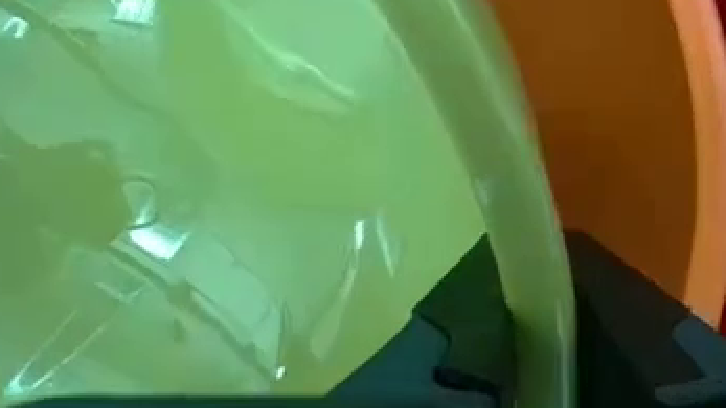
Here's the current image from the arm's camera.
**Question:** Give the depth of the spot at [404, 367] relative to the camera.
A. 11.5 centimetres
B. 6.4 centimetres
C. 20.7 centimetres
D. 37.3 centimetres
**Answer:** B

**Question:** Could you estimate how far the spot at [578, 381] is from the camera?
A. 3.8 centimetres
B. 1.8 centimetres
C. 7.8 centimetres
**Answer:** C

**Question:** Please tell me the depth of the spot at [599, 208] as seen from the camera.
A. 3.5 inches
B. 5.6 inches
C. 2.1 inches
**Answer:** B

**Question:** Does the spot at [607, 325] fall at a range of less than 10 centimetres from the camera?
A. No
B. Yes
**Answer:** B

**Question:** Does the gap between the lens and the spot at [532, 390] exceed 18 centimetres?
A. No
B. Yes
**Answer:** A

